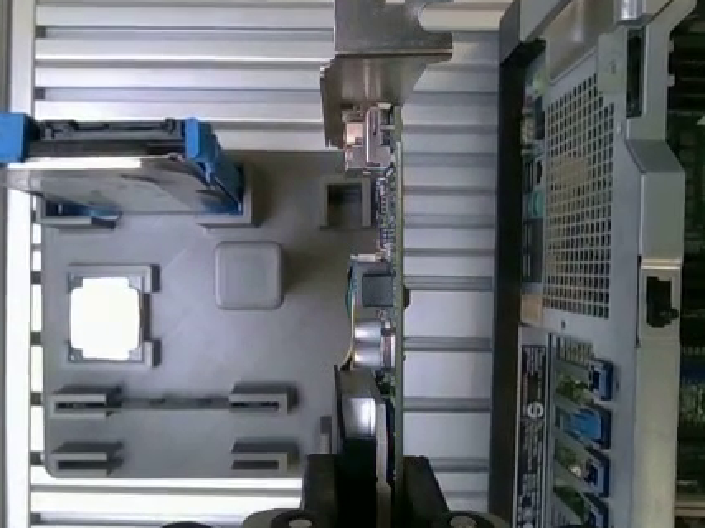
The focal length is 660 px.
Question: What distance separates the point at column 142, row 299 from the camera? Reply in plain English.
Answer: 15.7 in, roughly.

Question: how much further back is the point at column 197, row 42 compared to the point at column 345, row 476
Reply in plain English.
Answer: It's 10.5 in farther away.

Question: Is the point at column 435, row 160 out past 8 in from the camera?
Answer: Yep.

Question: Find the real distance, not the image one, between the point at column 142, row 299 and the point at column 477, row 436. Reply in plain English.
Answer: Roughly 9.1 in.

Question: What's the length of the vector from the point at column 197, row 42 to the point at column 461, row 172? Reply in plain English.
Answer: They're about 7.5 in apart.

Question: Quick one: depth of the point at column 288, row 405? Reply in plain English.
Answer: The depth is 15.5 in.

Question: How far would I have to move to get from the point at column 435, row 160 to the point at column 288, row 405 in a straight line? Reply in plain English.
Answer: Estimated: 7.1 in.

